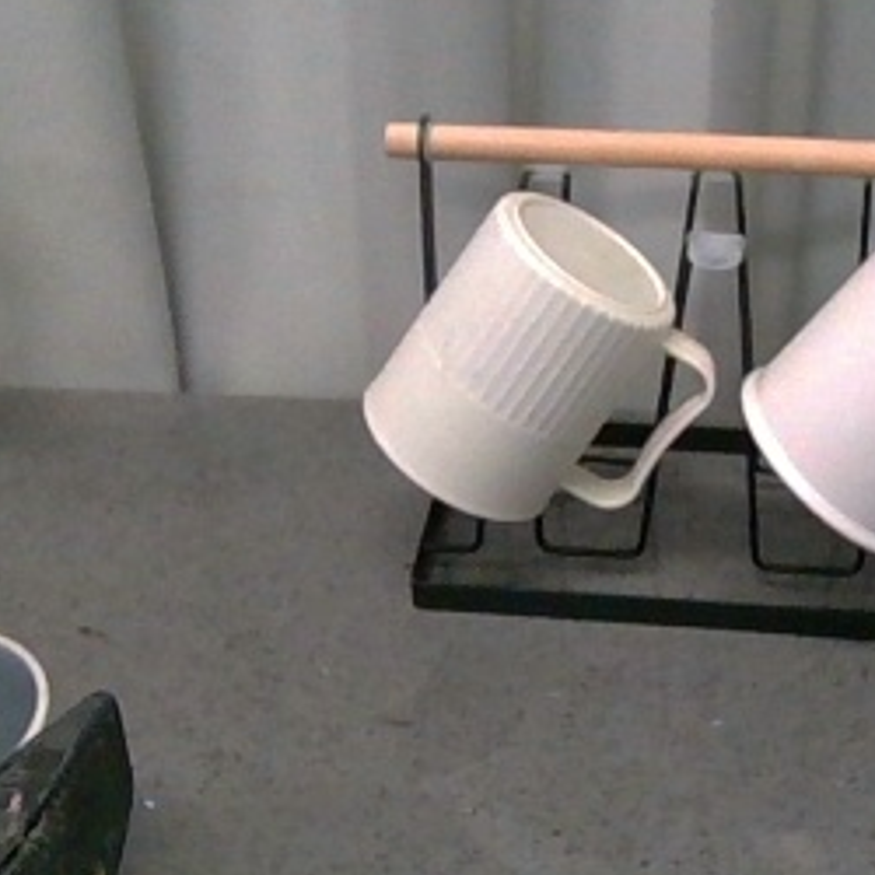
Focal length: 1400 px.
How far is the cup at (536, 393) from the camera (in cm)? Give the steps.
True size ≈ 11.4 cm
Edges: (455, 508), (638, 252)
Size in the image = √((638 - 455)² + (508 - 252)²) = 315 px
Distance from the camera = focal length · true size / size in the image = 1400 · 11.4 / 315 = 50.7 cm
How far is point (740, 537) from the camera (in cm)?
59.5
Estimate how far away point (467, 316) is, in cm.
48.4
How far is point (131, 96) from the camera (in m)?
0.633
